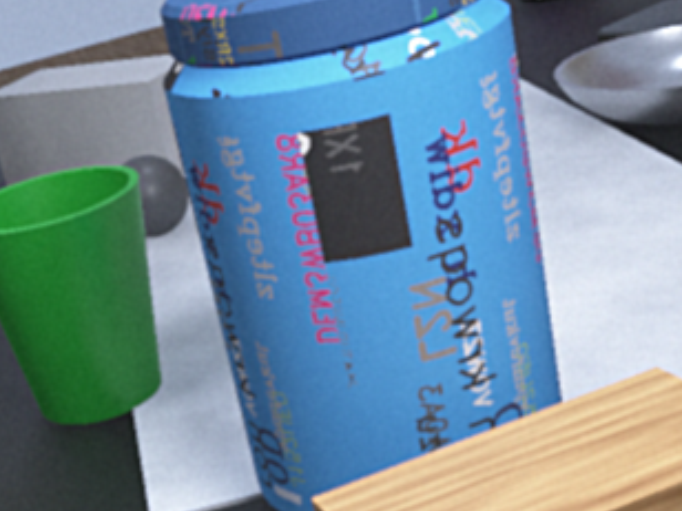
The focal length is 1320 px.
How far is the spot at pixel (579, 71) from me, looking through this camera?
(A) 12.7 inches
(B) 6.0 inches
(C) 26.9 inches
C
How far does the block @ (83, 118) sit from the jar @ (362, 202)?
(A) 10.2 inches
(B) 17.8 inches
B
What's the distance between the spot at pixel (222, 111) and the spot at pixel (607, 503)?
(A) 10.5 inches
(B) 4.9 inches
B
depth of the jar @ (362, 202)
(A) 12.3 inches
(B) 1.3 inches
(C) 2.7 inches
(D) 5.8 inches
A
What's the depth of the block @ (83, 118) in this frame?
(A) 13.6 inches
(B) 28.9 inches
B
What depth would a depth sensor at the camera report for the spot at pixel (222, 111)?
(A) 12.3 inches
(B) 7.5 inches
A
